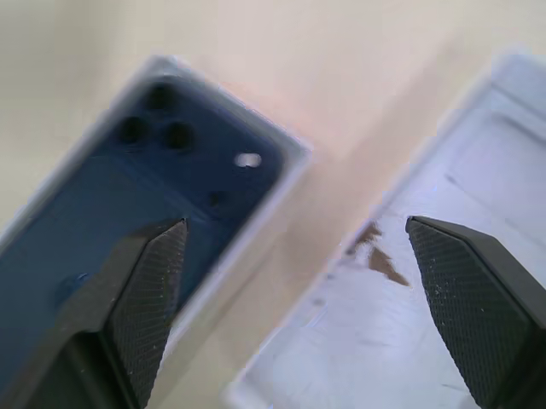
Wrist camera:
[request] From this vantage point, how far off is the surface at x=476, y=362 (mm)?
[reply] 70 millimeters
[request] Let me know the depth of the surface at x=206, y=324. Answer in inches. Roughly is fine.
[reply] 6 inches
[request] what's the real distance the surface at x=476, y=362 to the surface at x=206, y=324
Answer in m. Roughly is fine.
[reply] 0.12 meters
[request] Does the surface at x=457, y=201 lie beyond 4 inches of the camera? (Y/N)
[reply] Y
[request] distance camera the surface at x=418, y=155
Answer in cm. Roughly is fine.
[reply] 16 centimeters
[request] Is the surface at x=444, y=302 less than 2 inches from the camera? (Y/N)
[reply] N
